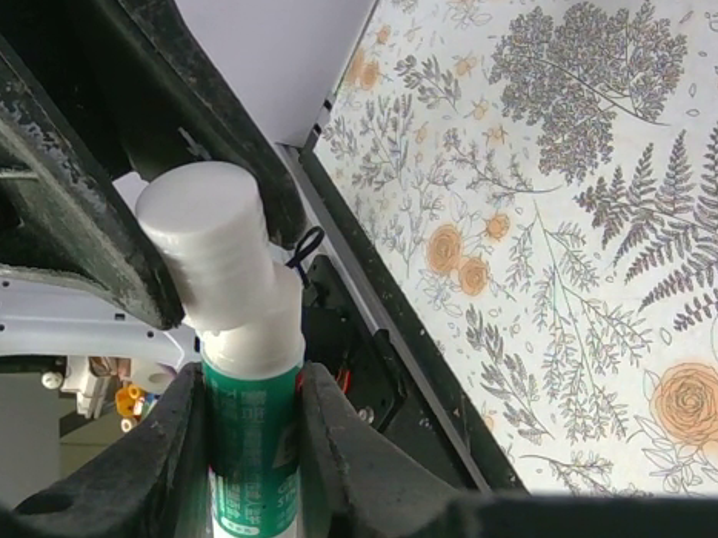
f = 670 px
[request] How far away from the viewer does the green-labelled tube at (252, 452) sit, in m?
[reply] 0.122 m
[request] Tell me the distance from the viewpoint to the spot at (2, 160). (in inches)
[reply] 4.7 in
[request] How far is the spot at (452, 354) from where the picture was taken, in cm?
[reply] 50.0 cm
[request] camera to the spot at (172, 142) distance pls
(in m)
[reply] 0.127 m
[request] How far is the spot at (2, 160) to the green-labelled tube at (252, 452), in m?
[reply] 0.073 m
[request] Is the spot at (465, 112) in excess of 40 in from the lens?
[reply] no
